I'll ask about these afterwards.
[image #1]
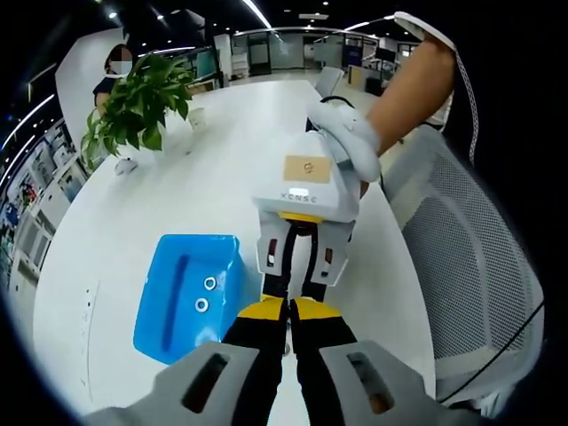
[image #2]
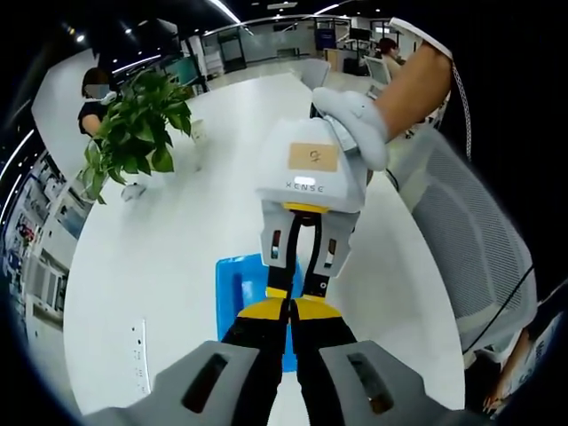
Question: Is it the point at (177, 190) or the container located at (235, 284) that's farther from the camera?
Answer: the point at (177, 190)

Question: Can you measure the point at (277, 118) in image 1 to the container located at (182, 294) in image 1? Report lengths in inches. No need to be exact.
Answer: 24 inches

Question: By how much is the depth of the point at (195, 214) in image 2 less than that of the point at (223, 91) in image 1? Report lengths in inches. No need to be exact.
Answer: 30 inches

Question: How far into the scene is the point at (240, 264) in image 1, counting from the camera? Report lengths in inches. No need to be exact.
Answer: 9 inches

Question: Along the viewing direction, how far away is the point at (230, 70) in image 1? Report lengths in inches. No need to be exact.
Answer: 189 inches

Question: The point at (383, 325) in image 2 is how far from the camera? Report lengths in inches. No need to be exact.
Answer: 9 inches

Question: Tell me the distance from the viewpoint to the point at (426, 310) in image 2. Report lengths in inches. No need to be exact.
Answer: 8 inches

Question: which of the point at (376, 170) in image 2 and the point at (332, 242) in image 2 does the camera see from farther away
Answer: the point at (332, 242) in image 2

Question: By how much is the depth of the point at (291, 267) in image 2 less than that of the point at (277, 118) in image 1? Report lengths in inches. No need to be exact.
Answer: 17 inches

